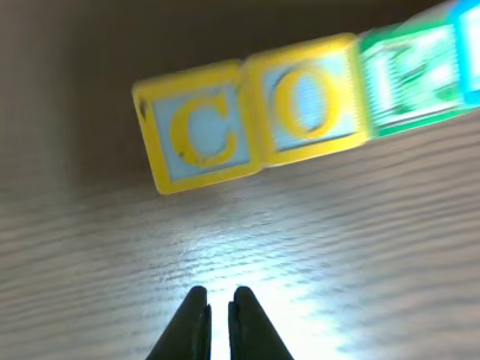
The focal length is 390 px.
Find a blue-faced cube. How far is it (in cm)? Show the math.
Location: (192, 102)
Endpoints: (184, 71), (210, 184)
Apparent span = √((210 − 184)² + (184 − 71)²) = 116 px
Real span ≈ 3.0 cm
Depth = focal length × real span ÷ apparent span = 390 × 3.0 ÷ 116 = 10.1 cm
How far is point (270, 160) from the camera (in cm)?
10.2
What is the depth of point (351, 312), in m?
0.144
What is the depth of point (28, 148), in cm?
12.7
